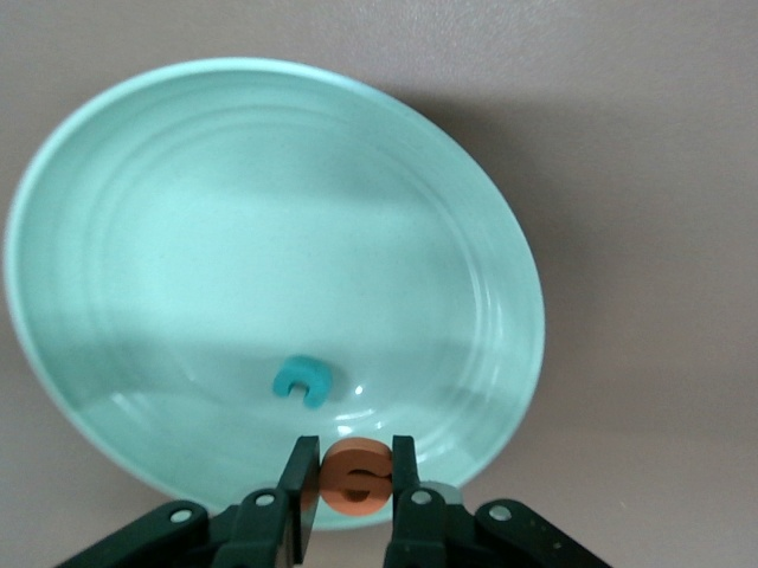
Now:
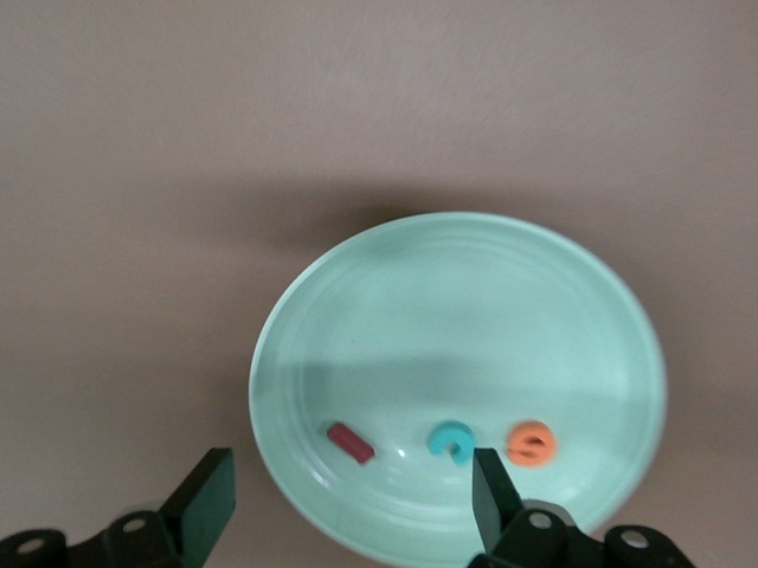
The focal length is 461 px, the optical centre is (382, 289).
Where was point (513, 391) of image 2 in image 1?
[371, 320]
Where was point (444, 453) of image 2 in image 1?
[296, 396]
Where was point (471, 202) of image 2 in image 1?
[288, 58]
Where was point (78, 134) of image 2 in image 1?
out of view
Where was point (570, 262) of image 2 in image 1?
[413, 139]
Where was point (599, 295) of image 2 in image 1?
[459, 188]
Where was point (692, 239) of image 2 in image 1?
[599, 110]
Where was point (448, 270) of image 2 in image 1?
[261, 158]
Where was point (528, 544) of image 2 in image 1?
on the gripper
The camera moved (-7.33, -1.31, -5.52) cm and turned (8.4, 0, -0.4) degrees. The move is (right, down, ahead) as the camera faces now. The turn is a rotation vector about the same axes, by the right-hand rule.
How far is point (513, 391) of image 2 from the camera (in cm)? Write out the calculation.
Same point in image 1: (371, 320)
Lens distortion: small
Corrected for the turn = (371, 320) rotated by (-8.4, 0, 0.4) degrees = (370, 389)
Parallax in x = 370 − 513 = -143 px
Pixels from centre = 370 − 382 = -12 px
Depth = (focal length × move right − pixels from centre × move ahead) ÷ parallax = (461 × (-7.33) − (-12) × (-5.52)) ÷ (-143) = (-3379.13 − 66.24) ÷ (-143) = -3445.37 ÷ (-143) = 24.1 cm
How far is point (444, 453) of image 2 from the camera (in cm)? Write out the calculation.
Same point in image 1: (296, 396)
Lens distortion: small
Corrected for the turn = (296, 396) rotated by (-8.4, 0, 0.4) degrees = (291, 470)
Parallax in x = 291 − 444 = -153 px
Pixels from centre = 291 − 382 = -91 px
Depth = (focal length × move right − pixels from centre × move ahead) ÷ parallax = (461 × (-7.33) − (-91) × (-5.52)) ÷ (-153) = (-3379.13 − 502.32) ÷ (-153) = -3881.45 ÷ (-153) = 25.4 cm
